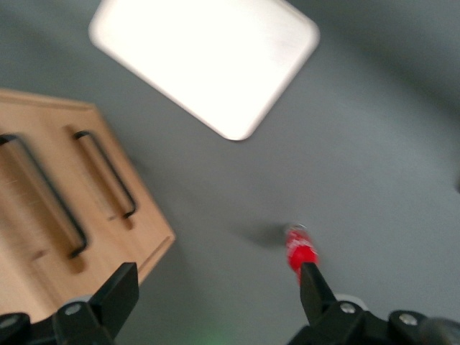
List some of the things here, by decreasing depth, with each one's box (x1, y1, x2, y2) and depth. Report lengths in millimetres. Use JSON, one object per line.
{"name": "white rectangular tray", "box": [89, 0, 319, 140], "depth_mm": 554}
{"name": "red bottle", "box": [285, 224, 318, 282], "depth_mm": 492}
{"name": "wooden cabinet", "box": [0, 90, 175, 321], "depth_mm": 393}

